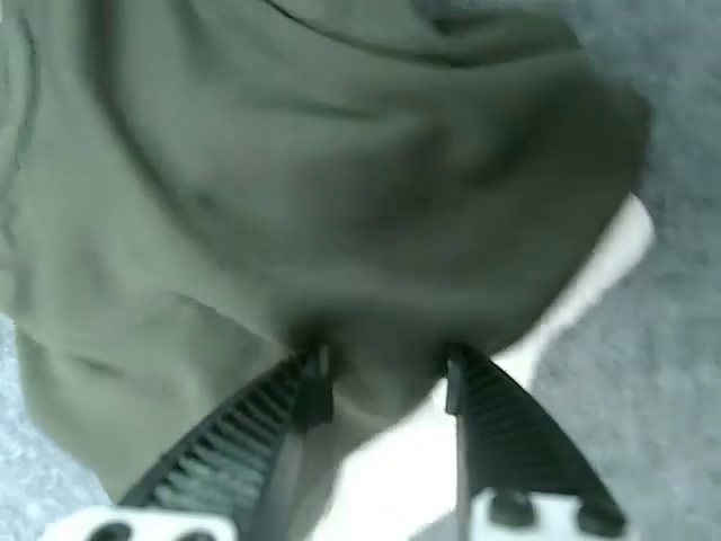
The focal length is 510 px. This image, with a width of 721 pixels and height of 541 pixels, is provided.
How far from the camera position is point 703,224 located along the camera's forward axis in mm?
163

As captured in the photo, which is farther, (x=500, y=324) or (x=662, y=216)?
(x=662, y=216)

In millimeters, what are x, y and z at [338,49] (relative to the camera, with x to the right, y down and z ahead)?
(-5, -54, 124)

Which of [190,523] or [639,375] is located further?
[639,375]

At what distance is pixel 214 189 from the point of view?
119 millimetres

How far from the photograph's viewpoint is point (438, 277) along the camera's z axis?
129 millimetres

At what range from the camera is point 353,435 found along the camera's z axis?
0.13m

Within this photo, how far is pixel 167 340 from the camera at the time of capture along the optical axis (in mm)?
123

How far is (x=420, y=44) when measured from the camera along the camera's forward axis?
0.394 ft

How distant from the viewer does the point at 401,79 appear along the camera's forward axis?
0.12 meters

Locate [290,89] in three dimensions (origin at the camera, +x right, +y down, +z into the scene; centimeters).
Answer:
(-1.7, -4.5, 12.8)

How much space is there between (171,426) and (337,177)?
0.08 meters

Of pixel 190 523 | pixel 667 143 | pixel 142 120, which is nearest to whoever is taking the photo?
pixel 190 523

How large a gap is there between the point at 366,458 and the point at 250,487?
0.286 feet

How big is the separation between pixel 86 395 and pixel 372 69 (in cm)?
12.6

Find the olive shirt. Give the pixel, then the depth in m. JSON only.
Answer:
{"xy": [337, 191], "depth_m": 0.125}

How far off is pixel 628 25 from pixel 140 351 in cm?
17.0

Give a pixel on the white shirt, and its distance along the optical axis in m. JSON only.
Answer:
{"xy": [592, 282], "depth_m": 0.151}

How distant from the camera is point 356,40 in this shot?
123mm
